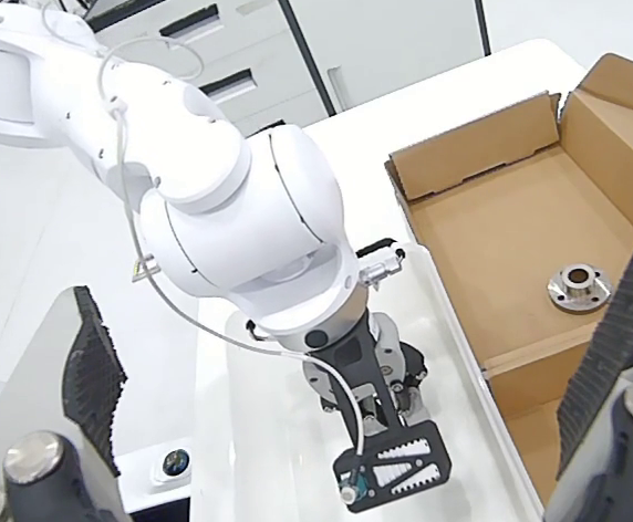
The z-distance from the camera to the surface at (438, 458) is 30.8cm.
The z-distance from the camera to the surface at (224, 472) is 50.9cm.
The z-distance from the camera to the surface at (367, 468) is 31.9cm.
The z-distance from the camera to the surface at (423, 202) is 64.8cm.
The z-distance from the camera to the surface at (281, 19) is 102.0cm.
